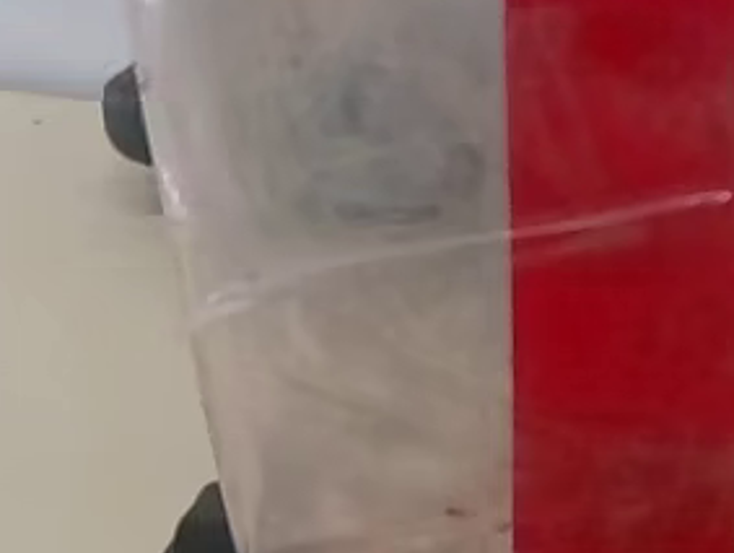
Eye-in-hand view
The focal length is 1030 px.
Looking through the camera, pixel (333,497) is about 5.9 cm away.
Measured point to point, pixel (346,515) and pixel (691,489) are 2.0 cm apart.
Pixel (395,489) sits 5.7 cm from the camera.
